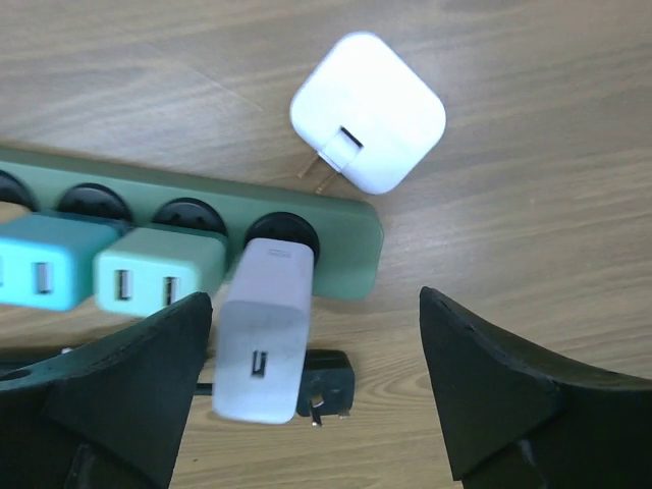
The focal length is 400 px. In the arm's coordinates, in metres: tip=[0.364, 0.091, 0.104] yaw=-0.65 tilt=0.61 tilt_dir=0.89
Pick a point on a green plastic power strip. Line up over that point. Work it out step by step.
Green plastic power strip: at (347, 226)
Where the gripper would land: (313, 299)
Gap right in the picture ≈ 0.016 m
Gap up in the picture ≈ 0.016 m
Picture right, in the arm's axes = (cos(yaw), sin(yaw)) = (cos(-0.65), sin(-0.65)) = (0.796, -0.605)
Picture up, in the arm's axes = (-sin(yaw), cos(yaw)) = (0.605, 0.796)
Move = gap right × picture right + gap up × picture up = 0.016 × (0.796, -0.605) + 0.016 × (0.605, 0.796) = (0.022, 0.003) m
New position = tip + move = (0.364, 0.091) + (0.022, 0.003) = (0.386, 0.094) m
Length of the move = √(0.022² + 0.003²) = 0.022 m
Lined up before the move (within 0.02 m)? 0.022 ≥ 0.02, so no
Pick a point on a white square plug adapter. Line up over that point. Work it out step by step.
White square plug adapter: at (368, 114)
Where the gripper would land: (313, 299)
Gap right in the picture ≈ 0.026 m
Gap up in the picture ≈ 0.068 m
Picture right, in the arm's axes = (cos(yaw), sin(yaw)) = (cos(-0.65), sin(-0.65)) = (0.796, -0.605)
Picture up, in the arm's axes = (-sin(yaw), cos(yaw)) = (0.605, 0.796)
Move = gap right × picture right + gap up × picture up = 0.026 × (0.796, -0.605) + 0.068 × (0.605, 0.796) = (0.062, 0.038) m
New position = tip + move = (0.364, 0.091) + (0.062, 0.038) = (0.426, 0.129) m
Length of the move = √(0.062² + 0.038²) = 0.073 m
Lined up before the move (within 0.02 m)? 0.073 ≥ 0.02, so no
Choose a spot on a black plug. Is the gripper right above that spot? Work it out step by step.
Black plug: at (327, 389)
Where the gripper would land: (313, 299)
Gap right in the picture ≈ 0.005 m
Gap up in the picture ≈ -0.082 m
Picture right, in the arm's axes = (cos(yaw), sin(yaw)) = (cos(-0.65), sin(-0.65)) = (0.796, -0.605)
Picture up, in the arm's axes = (-sin(yaw), cos(yaw)) = (0.605, 0.796)
Move = gap right × picture right + gap up × picture up = 0.005 × (0.796, -0.605) + (-0.082) × (0.605, 0.796) = (-0.046, -0.068) m
New position = tip + move = (0.364, 0.091) + (-0.046, -0.068) = (0.318, 0.023) m
Length of the move = √((-0.046)² + (-0.068)²) = 0.082 m
Lined up (within 0.02 m)? 0.082 ≥ 0.02, so no
